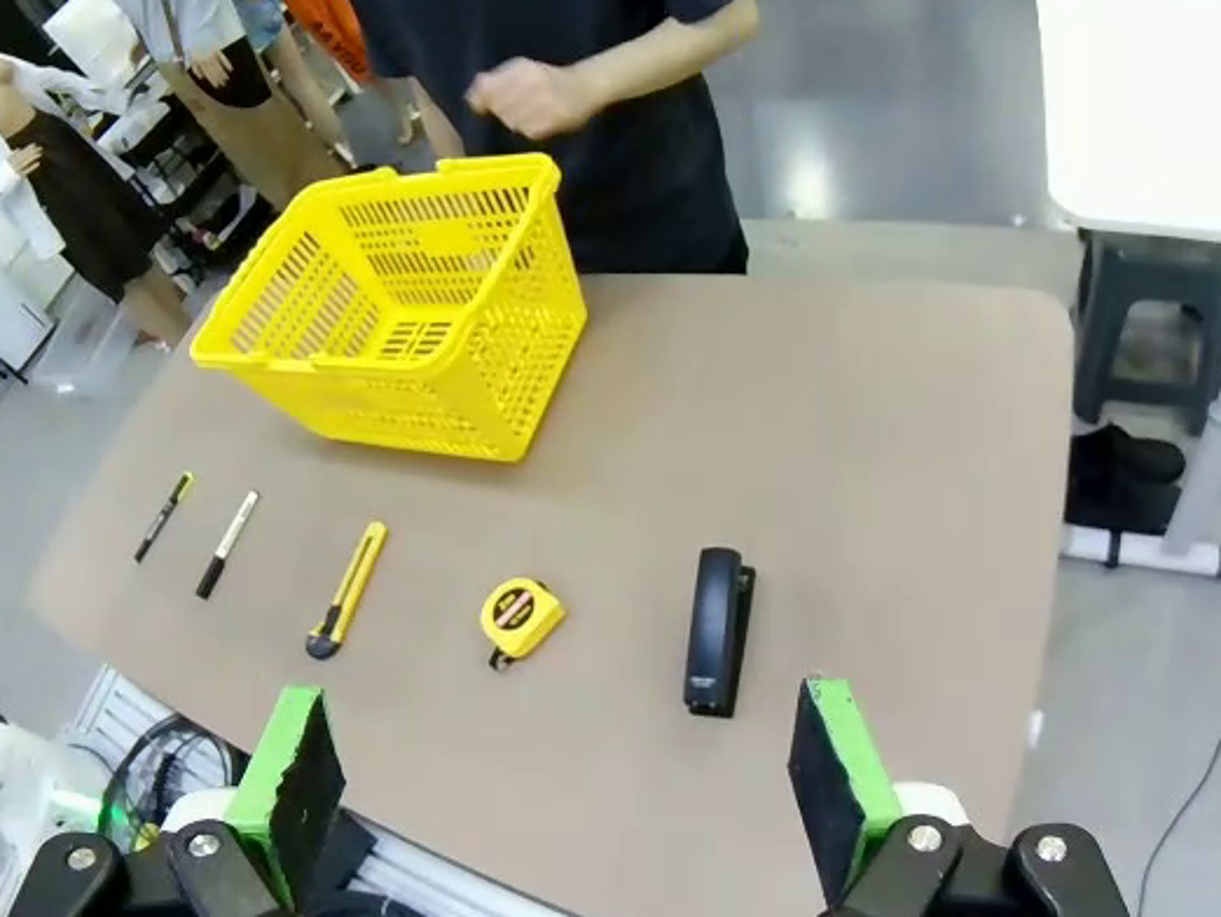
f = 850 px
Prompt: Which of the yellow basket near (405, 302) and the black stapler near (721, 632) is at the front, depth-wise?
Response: black stapler

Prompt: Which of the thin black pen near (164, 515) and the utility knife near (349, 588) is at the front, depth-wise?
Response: utility knife

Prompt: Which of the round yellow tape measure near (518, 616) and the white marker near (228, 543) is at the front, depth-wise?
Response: round yellow tape measure

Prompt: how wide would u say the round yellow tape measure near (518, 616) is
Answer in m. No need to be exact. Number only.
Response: 0.06

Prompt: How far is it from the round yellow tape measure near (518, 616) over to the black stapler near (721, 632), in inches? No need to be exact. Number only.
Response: 7

